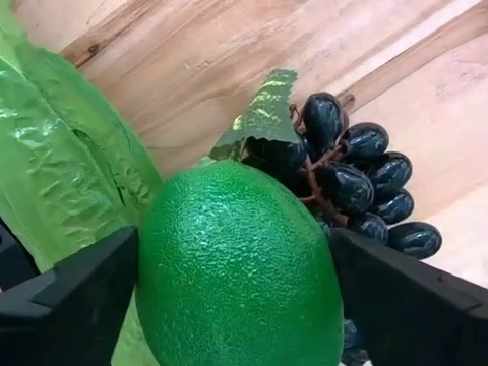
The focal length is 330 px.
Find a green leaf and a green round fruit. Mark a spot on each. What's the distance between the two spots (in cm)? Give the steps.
Green leaf: at (263, 122), depth ≈ 13.5 cm
Green round fruit: at (239, 300), depth ≈ 8.9 cm
Difference across the image ≈ 5.9 cm
Depth difference = 13.5 − 8.9 = 4.6 cm
Distance = √(difference across the image² + depth difference²) = √(5.9² + 4.6²) = 7.5 cm
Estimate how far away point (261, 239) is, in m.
0.092
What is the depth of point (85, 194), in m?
0.135
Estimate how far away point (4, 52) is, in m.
0.128
